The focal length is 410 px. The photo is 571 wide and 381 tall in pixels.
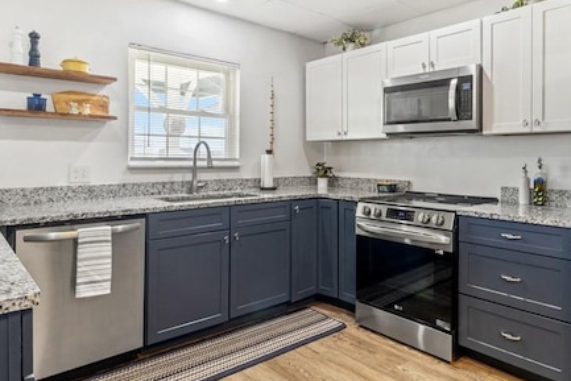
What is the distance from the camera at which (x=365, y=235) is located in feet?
9.84

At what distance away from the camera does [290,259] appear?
130 inches

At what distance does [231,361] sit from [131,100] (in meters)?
1.96

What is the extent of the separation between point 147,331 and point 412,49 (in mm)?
2729

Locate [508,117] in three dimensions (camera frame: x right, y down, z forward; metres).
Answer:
(1.49, -0.48, 2.59)

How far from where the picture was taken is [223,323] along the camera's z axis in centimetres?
298

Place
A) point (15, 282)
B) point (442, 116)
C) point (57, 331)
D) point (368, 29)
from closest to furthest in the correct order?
point (15, 282)
point (57, 331)
point (442, 116)
point (368, 29)

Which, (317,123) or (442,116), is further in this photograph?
(317,123)

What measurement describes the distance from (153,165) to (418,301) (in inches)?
85.1

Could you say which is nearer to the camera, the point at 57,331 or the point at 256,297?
the point at 57,331

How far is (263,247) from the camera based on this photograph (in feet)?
10.2

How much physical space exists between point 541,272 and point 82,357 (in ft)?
8.34

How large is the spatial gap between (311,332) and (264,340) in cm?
34

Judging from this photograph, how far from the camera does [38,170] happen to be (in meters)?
2.78

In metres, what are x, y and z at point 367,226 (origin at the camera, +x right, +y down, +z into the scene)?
(0.60, 0.25, 2.97)

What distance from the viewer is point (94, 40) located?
115 inches

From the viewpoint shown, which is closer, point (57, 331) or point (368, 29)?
point (57, 331)

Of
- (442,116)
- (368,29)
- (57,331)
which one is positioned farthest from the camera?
(368,29)

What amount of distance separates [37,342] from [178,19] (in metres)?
2.43

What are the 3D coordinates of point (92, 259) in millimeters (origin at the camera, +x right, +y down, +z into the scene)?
(-1027, 361, 2331)

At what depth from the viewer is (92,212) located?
7.71 ft

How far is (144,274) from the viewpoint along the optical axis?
102 inches

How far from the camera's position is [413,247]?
2.67 metres
